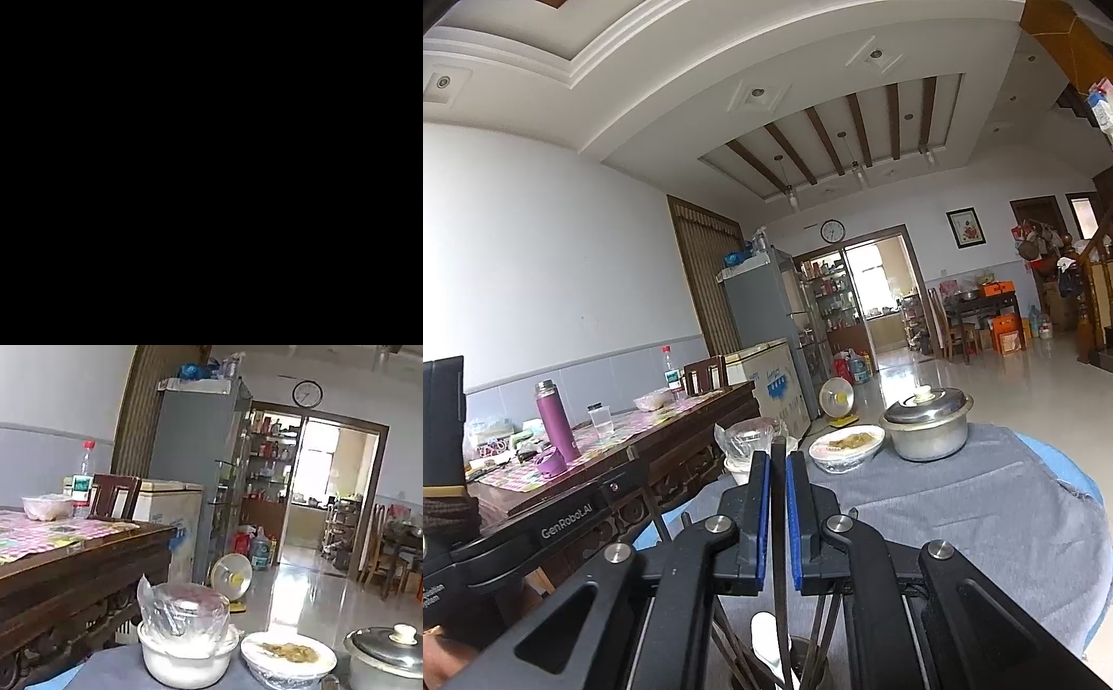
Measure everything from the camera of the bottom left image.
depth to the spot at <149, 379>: 9.9 ft
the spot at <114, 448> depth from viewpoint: 9.0 ft
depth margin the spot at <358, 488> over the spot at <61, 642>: 13.9 ft
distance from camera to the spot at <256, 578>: 12.9 ft
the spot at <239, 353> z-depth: 10.2 ft
